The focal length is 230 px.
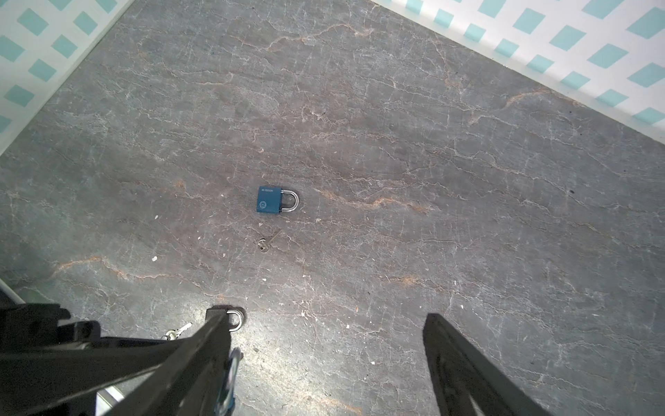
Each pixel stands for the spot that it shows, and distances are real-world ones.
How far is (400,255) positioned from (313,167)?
0.181 meters

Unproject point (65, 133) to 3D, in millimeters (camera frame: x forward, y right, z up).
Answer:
(406, -455, 107)

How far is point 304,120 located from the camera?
38.8 centimetres

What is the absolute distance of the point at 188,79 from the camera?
1.362 feet

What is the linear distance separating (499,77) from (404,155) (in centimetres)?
20.9

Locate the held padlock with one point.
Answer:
(228,378)

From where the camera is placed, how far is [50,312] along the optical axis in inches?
4.85

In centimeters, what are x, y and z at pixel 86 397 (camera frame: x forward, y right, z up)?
(12.1, -12.5, -9.7)

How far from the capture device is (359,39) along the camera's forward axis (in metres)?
0.414

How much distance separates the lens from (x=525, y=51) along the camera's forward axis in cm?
39.8

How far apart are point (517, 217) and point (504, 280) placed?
90mm

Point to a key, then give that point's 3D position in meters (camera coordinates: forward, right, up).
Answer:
(265, 244), at (0.348, -0.092, -0.063)

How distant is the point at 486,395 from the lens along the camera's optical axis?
0.198 ft

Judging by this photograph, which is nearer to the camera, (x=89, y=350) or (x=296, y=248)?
(x=89, y=350)

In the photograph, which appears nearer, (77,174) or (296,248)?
(296,248)

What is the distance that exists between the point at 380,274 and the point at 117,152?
0.468m

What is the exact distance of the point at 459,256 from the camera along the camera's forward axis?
1.099ft

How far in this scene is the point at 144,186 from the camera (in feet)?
1.242

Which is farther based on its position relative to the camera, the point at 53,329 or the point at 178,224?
the point at 178,224
